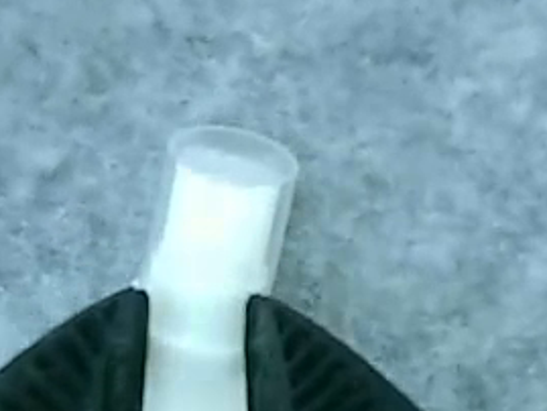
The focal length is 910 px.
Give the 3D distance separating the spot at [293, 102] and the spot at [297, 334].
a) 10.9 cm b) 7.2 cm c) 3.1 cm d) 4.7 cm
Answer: c
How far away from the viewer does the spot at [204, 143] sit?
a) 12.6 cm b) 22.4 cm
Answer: a
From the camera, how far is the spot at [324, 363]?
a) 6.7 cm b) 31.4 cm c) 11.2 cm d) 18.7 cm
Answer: c
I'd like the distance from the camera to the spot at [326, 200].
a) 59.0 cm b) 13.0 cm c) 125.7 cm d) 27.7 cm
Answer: b
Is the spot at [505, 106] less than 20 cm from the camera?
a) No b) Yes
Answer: b
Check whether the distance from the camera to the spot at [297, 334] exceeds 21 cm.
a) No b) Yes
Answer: a
